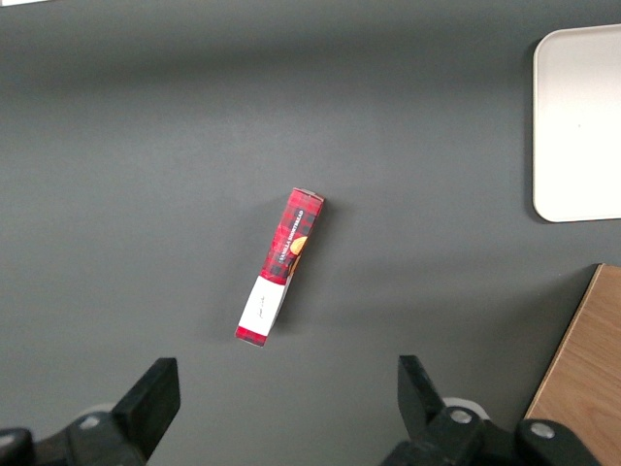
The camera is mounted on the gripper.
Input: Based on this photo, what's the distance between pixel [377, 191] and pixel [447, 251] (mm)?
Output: approx. 138 millimeters
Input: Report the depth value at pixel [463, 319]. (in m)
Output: approx. 0.573 meters
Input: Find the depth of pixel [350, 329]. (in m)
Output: approx. 0.581 meters
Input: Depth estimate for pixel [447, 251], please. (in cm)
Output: approx. 55.8 centimeters
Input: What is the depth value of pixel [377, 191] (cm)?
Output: approx. 54.8 centimeters
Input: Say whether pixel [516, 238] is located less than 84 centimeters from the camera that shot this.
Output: yes
